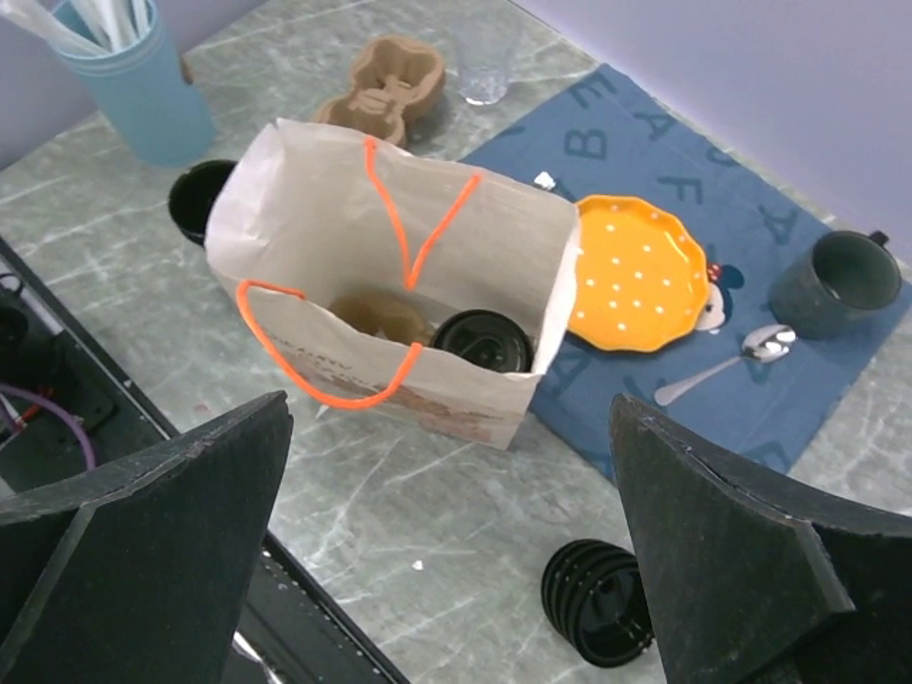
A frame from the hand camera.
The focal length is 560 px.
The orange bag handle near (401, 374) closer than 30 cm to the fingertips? yes
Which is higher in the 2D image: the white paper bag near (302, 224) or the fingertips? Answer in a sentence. In the 2D image, the white paper bag near (302, 224) appears higher than the fingertips.
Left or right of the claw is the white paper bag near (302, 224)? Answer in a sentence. For the white paper bag near (302, 224), it's left.
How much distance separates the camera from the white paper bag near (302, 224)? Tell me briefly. Around 42.5 cm.
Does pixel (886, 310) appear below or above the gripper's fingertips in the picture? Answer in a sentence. In the picture, pixel (886, 310) is above the gripper's fingertips.
